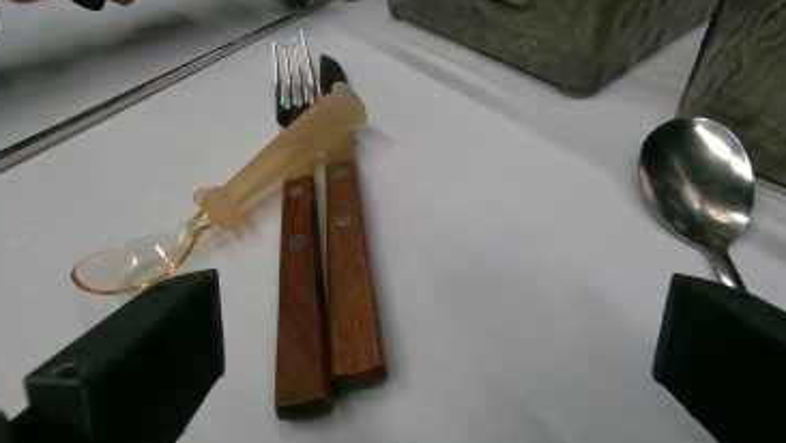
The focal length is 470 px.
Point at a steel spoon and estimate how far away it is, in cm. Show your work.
Location: (699, 181)
Edges: (649, 134), (747, 225)
Size in pixels = √((747 − 649)² + (225 − 134)²) = 134 px
Physical size ≈ 4.4 cm
Distance = focal length × physical size ÷ size in pixels = 470 × 4.4 ÷ 134 = 15.4 cm
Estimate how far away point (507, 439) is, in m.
0.123
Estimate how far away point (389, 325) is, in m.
0.150
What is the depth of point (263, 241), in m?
0.180
